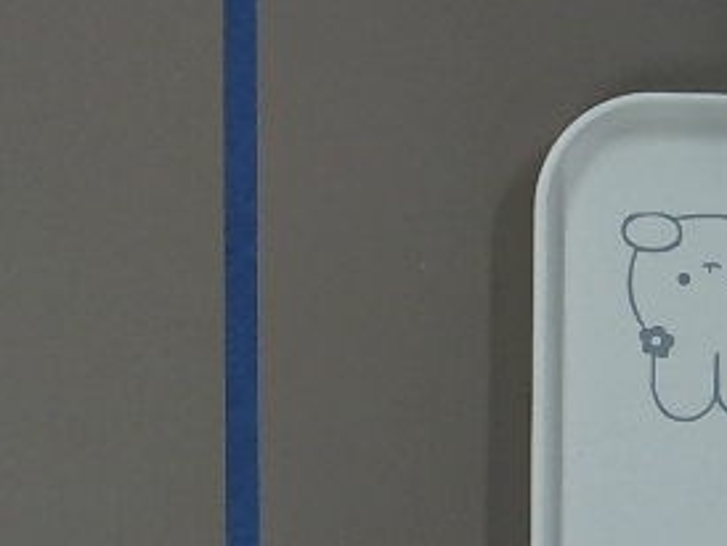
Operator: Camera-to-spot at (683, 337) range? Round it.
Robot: 15 inches
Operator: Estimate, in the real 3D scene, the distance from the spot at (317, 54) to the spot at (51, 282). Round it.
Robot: 4 inches
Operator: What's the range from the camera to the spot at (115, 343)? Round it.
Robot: 15 inches
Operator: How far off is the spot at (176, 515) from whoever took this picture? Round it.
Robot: 15 inches
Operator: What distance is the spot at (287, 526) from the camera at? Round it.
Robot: 15 inches
